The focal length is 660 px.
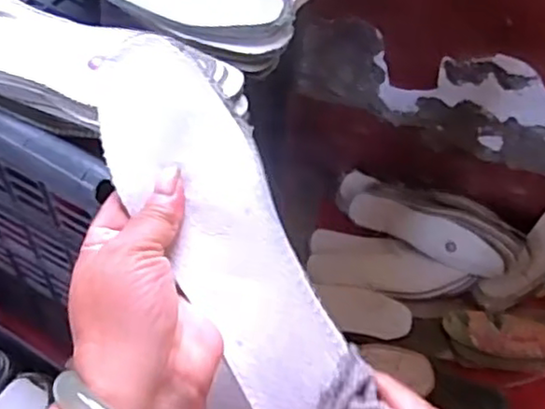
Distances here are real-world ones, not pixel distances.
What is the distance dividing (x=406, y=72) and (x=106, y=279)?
66.3cm

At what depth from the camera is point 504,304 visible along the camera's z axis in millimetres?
968

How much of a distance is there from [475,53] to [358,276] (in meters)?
0.352

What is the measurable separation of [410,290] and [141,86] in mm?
701

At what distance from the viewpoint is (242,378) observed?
32.4cm

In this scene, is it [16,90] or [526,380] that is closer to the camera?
[16,90]

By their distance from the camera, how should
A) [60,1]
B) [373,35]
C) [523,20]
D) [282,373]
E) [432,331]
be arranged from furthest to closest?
1. [432,331]
2. [373,35]
3. [523,20]
4. [60,1]
5. [282,373]

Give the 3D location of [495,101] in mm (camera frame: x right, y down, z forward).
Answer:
(281, -132, 855)

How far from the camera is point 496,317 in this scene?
951mm

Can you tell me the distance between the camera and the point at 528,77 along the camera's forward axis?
2.647 feet

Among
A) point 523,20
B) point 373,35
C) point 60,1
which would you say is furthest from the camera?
point 373,35

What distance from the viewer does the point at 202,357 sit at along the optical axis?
0.989ft

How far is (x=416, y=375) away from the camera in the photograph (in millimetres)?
888

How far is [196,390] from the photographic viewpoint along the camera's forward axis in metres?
0.295

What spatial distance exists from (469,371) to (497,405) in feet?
0.174

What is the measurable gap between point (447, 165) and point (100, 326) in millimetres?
783

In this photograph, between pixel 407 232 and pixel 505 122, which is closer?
pixel 505 122

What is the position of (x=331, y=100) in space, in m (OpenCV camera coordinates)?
(0.084, -0.150, 0.946)

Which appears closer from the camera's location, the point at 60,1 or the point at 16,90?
the point at 16,90

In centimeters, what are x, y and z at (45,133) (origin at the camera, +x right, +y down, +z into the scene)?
(-17.9, -5.5, 50.4)

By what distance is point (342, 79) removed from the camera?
0.914 meters

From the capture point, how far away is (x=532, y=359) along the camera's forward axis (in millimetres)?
922

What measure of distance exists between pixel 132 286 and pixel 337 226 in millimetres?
750
